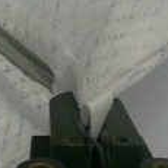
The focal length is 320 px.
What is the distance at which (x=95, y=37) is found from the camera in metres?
0.112

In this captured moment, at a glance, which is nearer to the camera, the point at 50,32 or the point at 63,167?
the point at 63,167

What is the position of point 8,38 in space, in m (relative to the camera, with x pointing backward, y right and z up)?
(-0.144, -0.035, 0.021)

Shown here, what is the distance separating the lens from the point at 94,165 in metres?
0.082

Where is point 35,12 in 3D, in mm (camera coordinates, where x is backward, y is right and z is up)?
(-136, -21, 30)

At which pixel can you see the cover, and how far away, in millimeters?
(99, 105), 90 millimeters

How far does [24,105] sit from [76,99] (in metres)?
0.039

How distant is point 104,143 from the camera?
0.077 metres

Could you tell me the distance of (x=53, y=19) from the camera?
0.425 feet

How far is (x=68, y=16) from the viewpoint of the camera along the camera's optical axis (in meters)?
0.126

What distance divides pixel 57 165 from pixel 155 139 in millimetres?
81

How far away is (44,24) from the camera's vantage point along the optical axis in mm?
132

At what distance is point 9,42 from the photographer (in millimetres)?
143

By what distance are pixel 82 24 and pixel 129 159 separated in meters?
0.066

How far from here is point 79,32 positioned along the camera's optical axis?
0.120 meters
